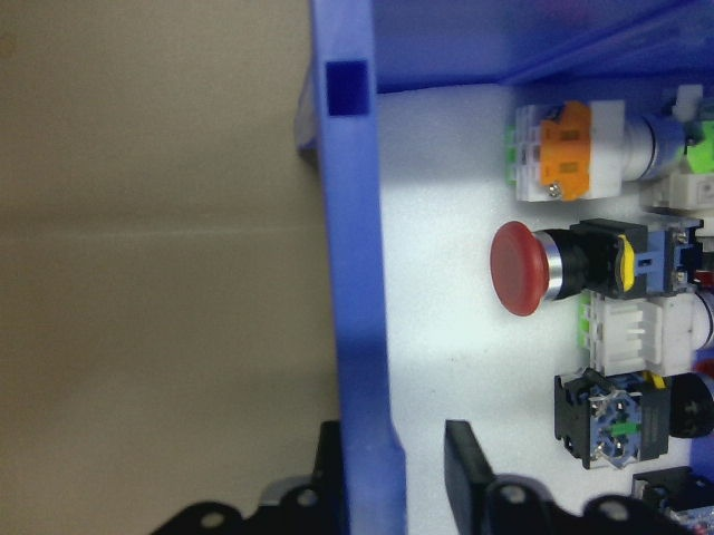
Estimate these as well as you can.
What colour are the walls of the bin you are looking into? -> The walls of the bin are blue.
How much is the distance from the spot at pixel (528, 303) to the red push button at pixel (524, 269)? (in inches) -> 0.6
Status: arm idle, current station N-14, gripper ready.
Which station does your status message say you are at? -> N-14
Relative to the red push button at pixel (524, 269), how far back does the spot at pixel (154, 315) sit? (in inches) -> 1.4
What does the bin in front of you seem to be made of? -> Plastic
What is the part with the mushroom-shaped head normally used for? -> Emergency stopping of a machine
